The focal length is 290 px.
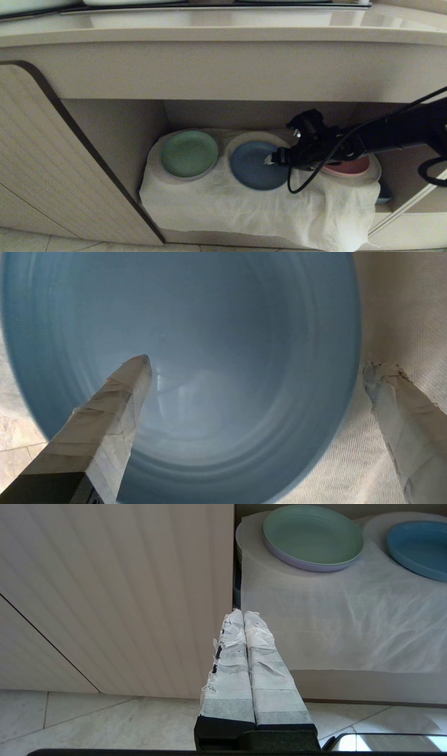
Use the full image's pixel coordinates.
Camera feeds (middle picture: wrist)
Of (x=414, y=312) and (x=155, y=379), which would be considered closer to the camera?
(x=414, y=312)

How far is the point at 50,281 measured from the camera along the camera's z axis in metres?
0.170

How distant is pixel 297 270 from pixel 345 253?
1.8cm

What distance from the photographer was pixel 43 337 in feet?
0.553

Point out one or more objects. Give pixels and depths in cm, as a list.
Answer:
- light blue plate (198, 330): 13.8 cm

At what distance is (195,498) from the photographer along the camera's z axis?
0.146 meters

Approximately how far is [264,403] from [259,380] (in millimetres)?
11

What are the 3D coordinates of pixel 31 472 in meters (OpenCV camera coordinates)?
(-0.047, 0.023, 0.072)

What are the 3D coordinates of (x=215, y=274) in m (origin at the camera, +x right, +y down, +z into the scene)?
(-0.003, -0.046, 0.132)

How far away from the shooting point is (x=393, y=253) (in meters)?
0.102

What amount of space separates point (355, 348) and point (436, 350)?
3.0cm

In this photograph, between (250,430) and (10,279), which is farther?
(10,279)

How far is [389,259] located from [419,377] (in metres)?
0.047

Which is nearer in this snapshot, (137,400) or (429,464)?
(429,464)

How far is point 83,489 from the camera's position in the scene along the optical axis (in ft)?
0.231

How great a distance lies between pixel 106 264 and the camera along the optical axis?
0.154 metres

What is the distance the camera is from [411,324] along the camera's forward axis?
10.4 centimetres

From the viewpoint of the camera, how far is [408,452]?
0.267 ft
